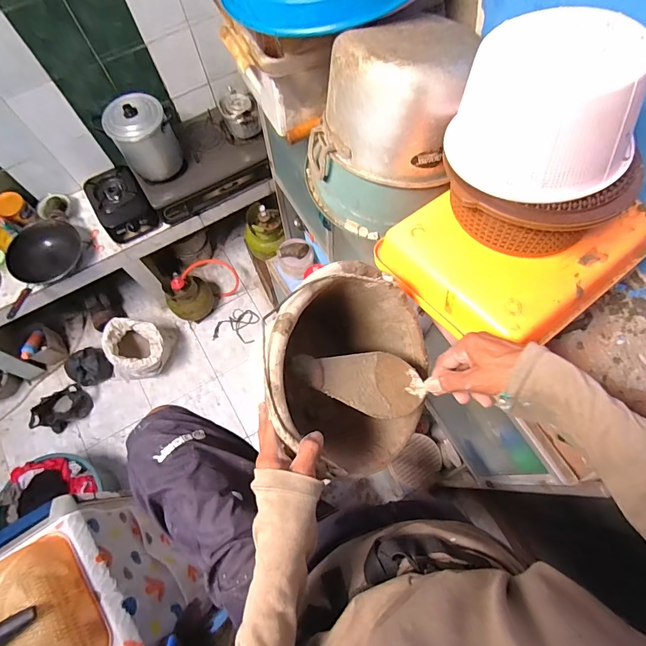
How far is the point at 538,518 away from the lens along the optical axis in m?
1.655

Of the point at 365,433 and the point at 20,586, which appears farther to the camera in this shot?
the point at 20,586

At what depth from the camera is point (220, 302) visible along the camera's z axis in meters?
2.528

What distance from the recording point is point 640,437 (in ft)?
1.047

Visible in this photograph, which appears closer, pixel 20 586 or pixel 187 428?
pixel 187 428

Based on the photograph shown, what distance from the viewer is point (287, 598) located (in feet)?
1.064

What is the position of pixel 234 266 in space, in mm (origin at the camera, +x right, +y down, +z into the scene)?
(-581, -362, 2610)

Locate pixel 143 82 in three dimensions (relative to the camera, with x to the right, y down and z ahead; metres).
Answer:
(-0.819, -1.093, 1.877)

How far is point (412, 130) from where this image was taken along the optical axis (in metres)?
0.554

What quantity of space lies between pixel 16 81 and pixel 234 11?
1.578 meters

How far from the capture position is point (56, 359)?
2326mm

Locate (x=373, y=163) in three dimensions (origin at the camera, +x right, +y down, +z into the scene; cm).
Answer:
(7.7, -23.6, 59.1)

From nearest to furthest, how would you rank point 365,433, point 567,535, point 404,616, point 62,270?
1. point 404,616
2. point 365,433
3. point 567,535
4. point 62,270

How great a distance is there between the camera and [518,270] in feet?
1.650

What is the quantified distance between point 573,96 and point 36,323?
276.7 centimetres

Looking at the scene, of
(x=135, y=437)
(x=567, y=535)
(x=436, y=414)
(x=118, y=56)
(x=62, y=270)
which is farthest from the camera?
(x=62, y=270)

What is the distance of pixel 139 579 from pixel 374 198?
115.7cm

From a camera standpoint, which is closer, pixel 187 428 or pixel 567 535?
pixel 187 428

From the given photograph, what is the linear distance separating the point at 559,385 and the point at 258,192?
1987 millimetres

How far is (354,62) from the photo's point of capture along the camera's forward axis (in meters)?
0.530

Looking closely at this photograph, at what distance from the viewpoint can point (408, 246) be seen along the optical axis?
549mm

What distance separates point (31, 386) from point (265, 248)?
1.672 metres

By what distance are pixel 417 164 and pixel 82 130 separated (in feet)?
6.385
